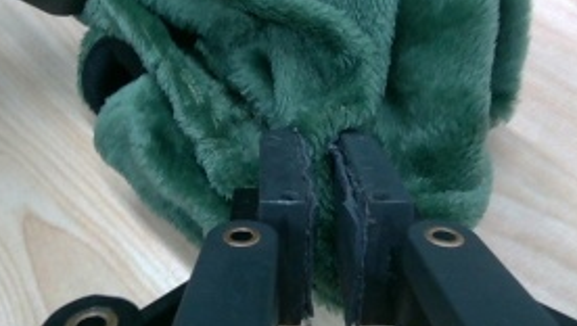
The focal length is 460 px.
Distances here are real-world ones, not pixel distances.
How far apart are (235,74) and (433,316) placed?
0.08 m

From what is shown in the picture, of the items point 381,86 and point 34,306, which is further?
point 34,306

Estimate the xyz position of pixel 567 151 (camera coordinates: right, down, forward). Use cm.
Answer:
(9.7, -0.4, 16.1)

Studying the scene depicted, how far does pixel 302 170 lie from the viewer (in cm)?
8.6

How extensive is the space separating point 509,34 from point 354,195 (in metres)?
0.07

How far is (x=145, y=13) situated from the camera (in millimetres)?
140

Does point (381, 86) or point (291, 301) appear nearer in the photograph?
point (291, 301)

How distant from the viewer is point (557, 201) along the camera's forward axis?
152mm

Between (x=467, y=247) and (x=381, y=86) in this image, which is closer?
(x=467, y=247)

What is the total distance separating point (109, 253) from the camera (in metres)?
0.16

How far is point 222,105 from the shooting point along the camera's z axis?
11.6cm

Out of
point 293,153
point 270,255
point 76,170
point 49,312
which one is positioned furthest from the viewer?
point 76,170

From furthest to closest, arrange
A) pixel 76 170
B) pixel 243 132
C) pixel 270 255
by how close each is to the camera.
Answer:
pixel 76 170 → pixel 243 132 → pixel 270 255

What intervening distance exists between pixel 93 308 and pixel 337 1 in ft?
0.25

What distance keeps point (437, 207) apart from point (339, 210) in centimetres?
2.7

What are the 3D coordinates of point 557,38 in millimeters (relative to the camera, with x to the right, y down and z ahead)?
(111, -51, 187)

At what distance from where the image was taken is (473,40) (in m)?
0.10

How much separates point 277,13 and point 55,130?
5.41 inches

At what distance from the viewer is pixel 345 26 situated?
0.310 feet

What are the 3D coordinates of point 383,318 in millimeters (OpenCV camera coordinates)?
(16, 27, 80)

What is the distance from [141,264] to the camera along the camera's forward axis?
6.18 inches

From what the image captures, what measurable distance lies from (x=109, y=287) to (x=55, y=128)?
0.261 feet

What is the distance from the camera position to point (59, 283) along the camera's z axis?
0.515 feet
